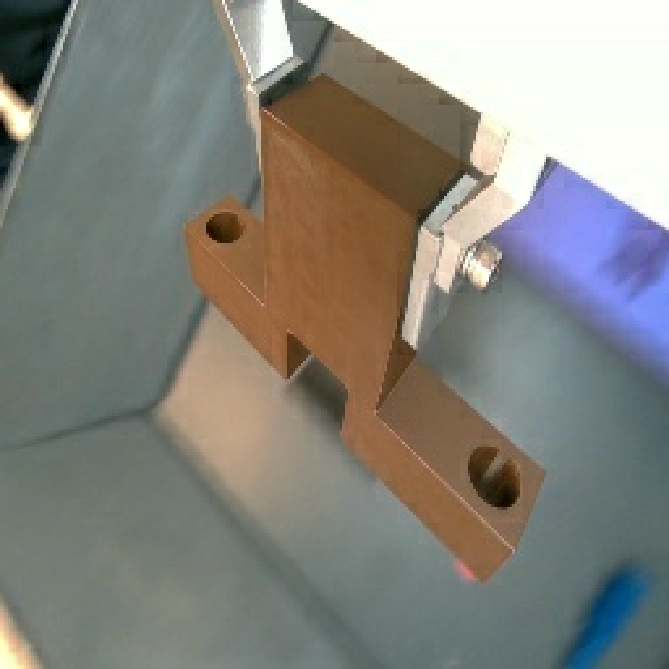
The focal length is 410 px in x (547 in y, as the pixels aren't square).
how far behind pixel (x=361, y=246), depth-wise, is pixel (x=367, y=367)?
2.6 cm.
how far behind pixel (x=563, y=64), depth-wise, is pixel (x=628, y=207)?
26.6 cm.
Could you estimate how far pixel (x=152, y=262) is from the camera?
47.1 cm.
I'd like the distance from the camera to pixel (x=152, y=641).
41.5 cm.
